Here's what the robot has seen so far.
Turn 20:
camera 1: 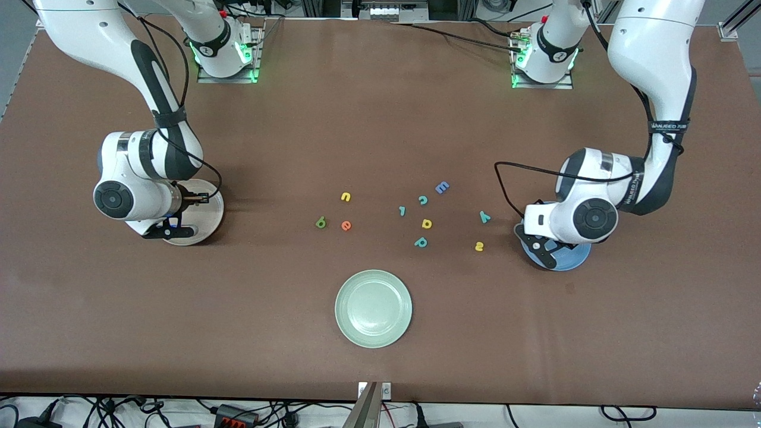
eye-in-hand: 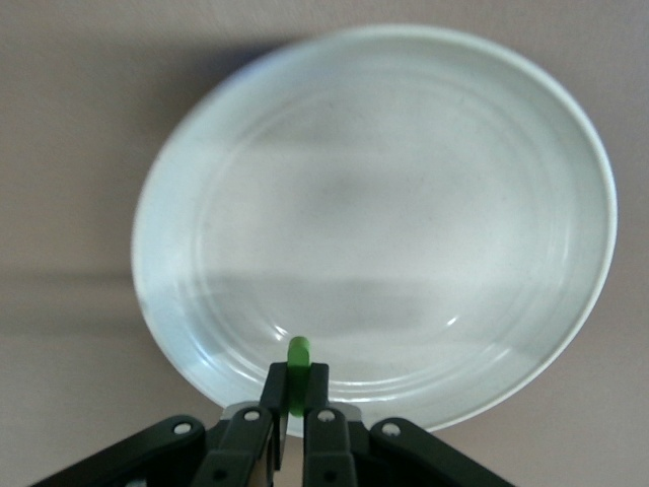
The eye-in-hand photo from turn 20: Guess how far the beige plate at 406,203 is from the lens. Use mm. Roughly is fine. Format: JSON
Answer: {"result_mm": 169}
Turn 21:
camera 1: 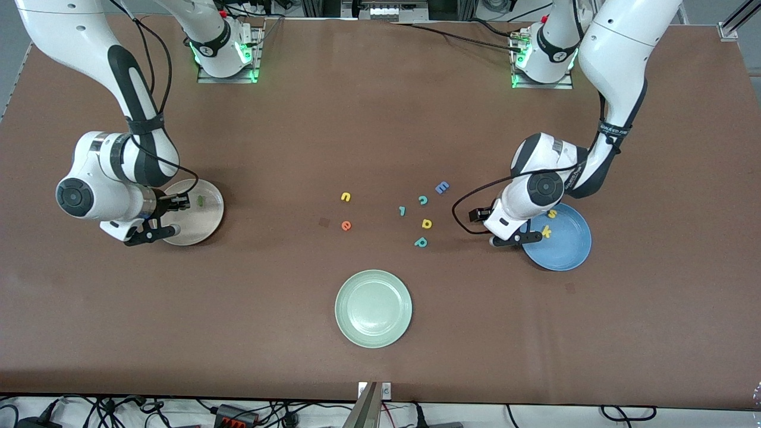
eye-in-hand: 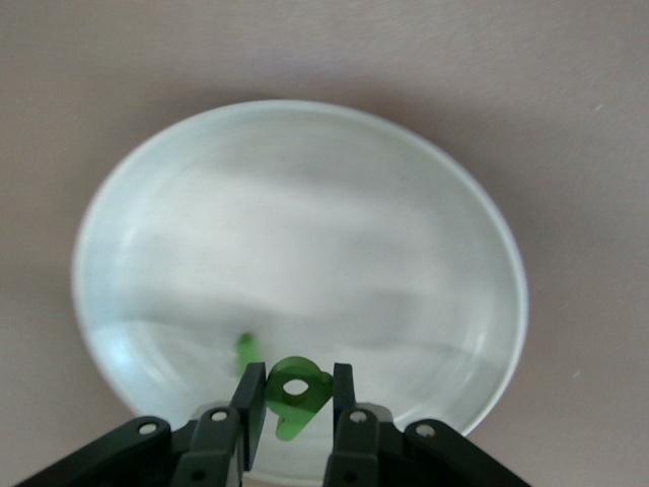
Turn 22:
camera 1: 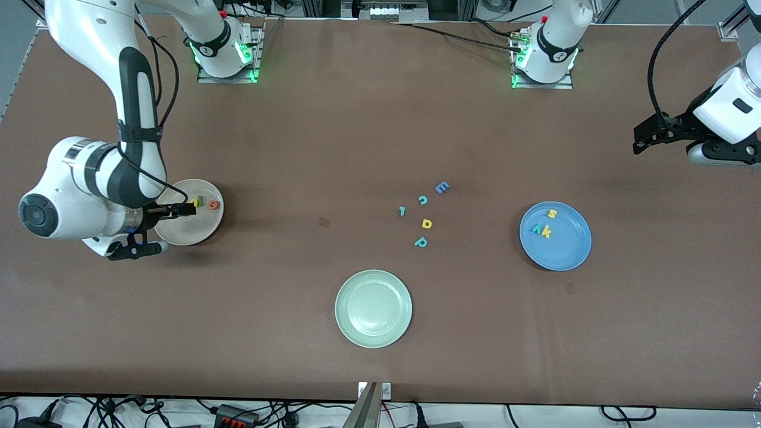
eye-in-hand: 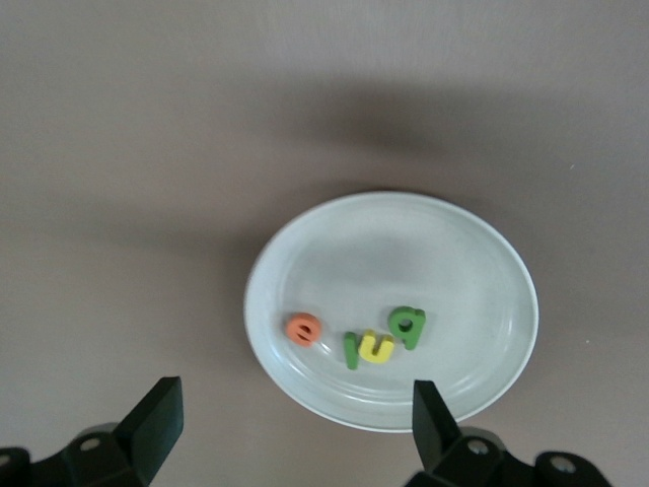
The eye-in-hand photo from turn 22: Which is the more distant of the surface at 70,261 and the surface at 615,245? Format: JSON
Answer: {"result": "surface at 70,261"}
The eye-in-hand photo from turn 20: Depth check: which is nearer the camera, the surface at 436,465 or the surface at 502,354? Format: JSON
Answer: {"result": "surface at 436,465"}
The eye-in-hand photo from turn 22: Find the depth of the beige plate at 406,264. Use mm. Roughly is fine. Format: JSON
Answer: {"result_mm": 271}
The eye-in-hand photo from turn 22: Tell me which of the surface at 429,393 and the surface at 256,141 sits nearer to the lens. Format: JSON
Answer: {"result": "surface at 429,393"}
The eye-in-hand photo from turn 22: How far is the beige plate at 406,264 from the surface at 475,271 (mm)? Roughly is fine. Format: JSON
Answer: {"result_mm": 46}
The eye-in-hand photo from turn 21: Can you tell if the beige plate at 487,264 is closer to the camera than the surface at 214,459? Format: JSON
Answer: {"result": false}
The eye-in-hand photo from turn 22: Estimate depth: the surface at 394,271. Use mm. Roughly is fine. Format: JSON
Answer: {"result_mm": 275}
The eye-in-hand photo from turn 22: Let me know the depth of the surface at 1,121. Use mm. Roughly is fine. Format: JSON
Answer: {"result_mm": 272}
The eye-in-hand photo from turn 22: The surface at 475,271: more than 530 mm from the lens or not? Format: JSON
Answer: {"result": false}
